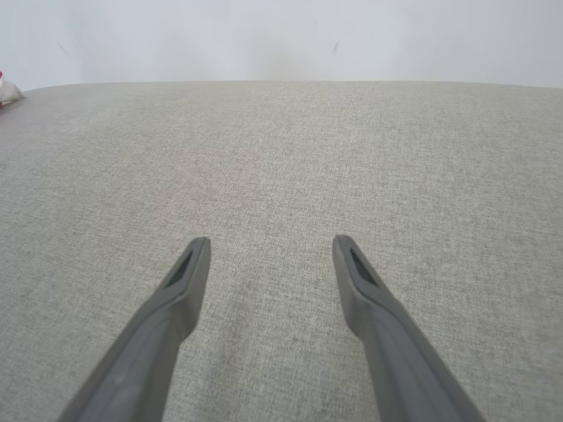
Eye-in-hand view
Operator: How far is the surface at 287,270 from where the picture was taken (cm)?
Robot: Roughly 14.3 cm.
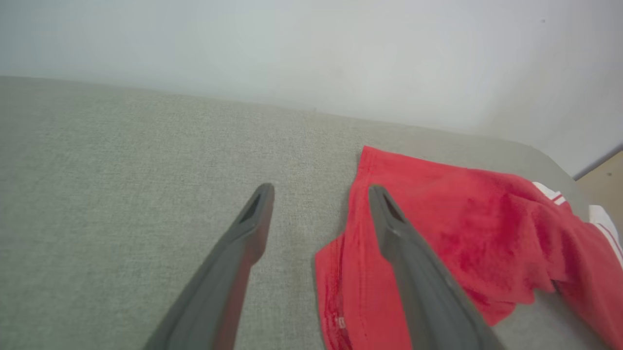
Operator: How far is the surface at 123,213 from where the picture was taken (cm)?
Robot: Roughly 16.6 cm.
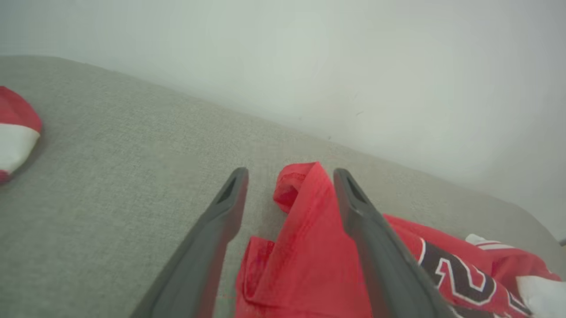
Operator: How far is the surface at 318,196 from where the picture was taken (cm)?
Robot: Roughly 15.0 cm.
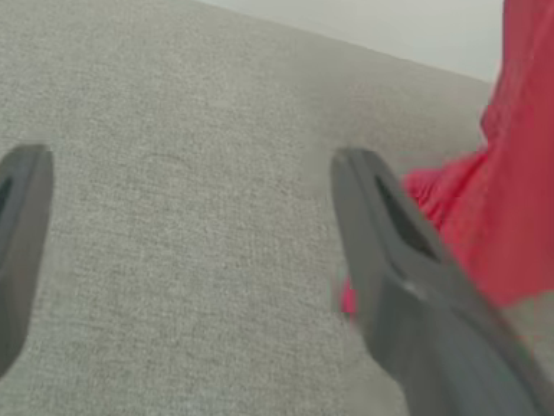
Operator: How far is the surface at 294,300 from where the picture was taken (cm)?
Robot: Roughly 27.6 cm.
